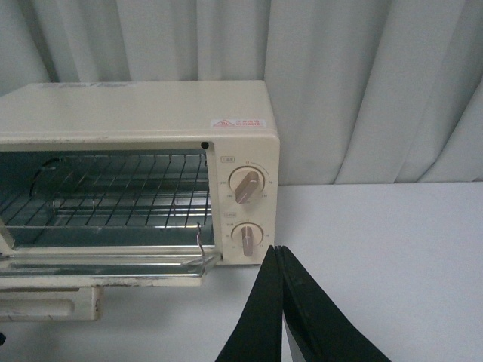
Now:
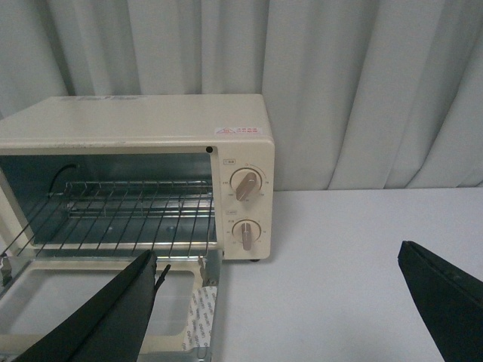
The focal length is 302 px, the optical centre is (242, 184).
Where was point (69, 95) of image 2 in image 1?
[50, 81]
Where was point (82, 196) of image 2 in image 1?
[70, 192]
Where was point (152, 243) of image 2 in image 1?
[144, 247]
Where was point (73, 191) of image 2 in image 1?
[59, 187]
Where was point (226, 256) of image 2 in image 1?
[224, 261]
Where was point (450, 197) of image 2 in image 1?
[466, 193]
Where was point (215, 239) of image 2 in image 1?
[213, 242]
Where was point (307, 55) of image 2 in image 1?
[315, 36]
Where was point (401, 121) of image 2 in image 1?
[418, 111]
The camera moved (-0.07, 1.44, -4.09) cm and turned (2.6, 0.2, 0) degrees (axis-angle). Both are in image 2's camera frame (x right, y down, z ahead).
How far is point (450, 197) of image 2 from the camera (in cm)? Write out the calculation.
In image 1: (466, 193)
Lens distortion: small
With the camera's turn undone = (466, 193) rotated by (-2.6, -0.2, 0) degrees = (465, 207)
Parallax in x = 465 − 450 = 15 px
Pixels from centre = 465 − 242 = 223 px
Depth = (focal length × move right − pixels from centre × move ahead) / parallax = (302 × (-0.07) − 223 × (-4.09)) / 15 = (-21.14 − (-912.07)) / 15 = 890.93 / 15 = 59.4 cm
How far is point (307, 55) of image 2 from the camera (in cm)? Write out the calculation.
In image 1: (315, 36)
Lens distortion: small
With the camera's turn undone = (315, 36) rotated by (-2.6, -0.2, 0) degrees = (312, 53)
Parallax in x = 312 − 307 = 5 px, too small to triangulate
Estimated depth ≈ 46.7 cm
